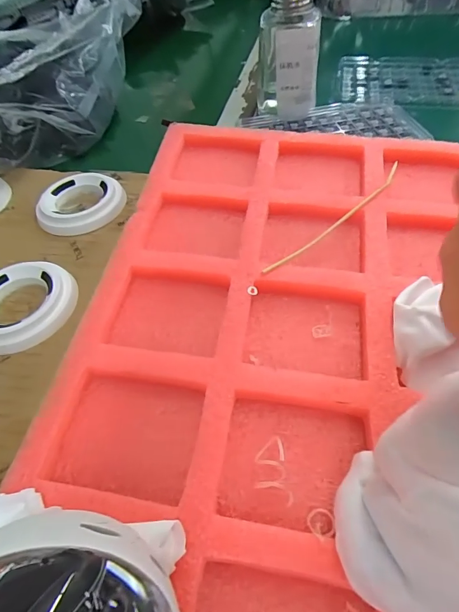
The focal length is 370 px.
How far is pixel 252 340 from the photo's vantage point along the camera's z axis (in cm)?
20.7

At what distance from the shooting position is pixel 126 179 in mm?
329

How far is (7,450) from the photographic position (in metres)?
0.186

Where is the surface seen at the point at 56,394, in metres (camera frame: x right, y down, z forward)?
(-0.087, 0.044, 0.183)

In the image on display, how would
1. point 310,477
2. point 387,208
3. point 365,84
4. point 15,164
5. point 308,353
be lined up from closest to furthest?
point 310,477 → point 308,353 → point 387,208 → point 15,164 → point 365,84

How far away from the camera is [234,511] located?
6.23 inches

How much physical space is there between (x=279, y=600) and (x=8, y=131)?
1.314ft

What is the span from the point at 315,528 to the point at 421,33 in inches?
28.85

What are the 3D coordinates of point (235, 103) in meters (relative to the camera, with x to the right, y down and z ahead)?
(0.007, -0.236, 0.425)

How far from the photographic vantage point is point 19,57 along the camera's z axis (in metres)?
0.379

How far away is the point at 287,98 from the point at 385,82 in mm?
147

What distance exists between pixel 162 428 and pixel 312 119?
33.3 centimetres

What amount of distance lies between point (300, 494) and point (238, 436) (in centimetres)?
3.7

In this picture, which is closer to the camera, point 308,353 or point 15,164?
point 308,353

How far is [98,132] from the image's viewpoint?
0.374 metres

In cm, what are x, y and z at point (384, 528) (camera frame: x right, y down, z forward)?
(5.4, 7.7, 12.6)

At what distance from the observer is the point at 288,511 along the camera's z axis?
156 mm

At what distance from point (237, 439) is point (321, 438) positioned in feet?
0.133

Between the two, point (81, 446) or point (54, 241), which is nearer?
point (81, 446)

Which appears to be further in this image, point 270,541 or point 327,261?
point 327,261

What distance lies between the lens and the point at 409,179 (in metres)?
0.274

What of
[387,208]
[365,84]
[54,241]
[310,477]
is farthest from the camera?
[365,84]

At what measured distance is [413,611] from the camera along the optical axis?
0.106m
